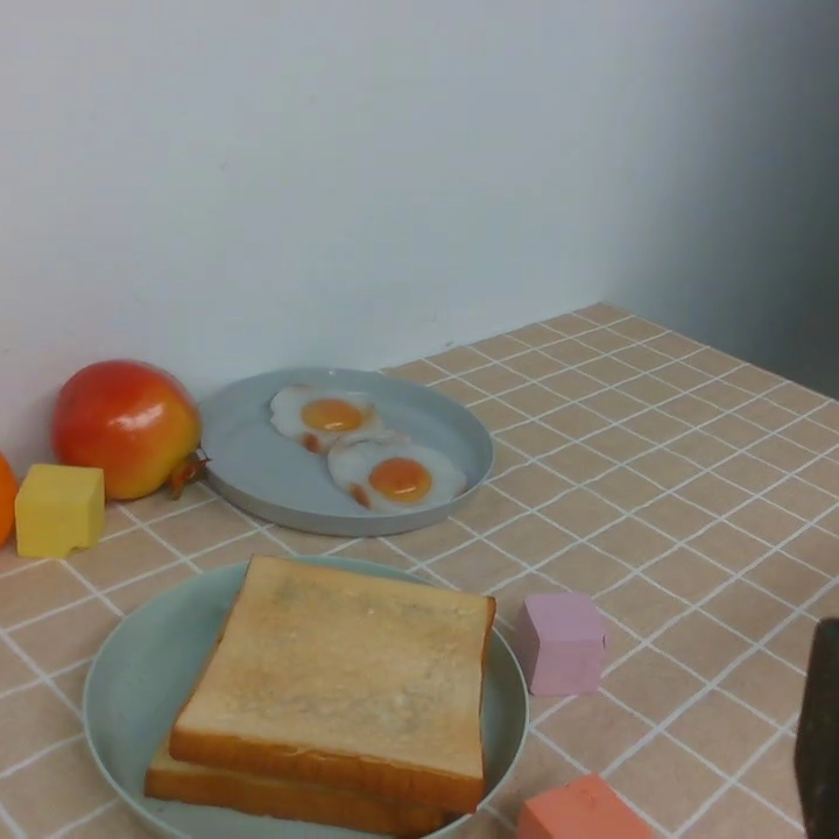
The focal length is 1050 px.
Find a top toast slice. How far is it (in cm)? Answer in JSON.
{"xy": [335, 703], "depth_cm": 43.2}
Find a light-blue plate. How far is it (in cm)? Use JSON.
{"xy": [159, 644], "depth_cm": 50.5}
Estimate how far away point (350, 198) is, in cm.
69.8
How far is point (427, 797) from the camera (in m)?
0.416
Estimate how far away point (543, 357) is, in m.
0.947
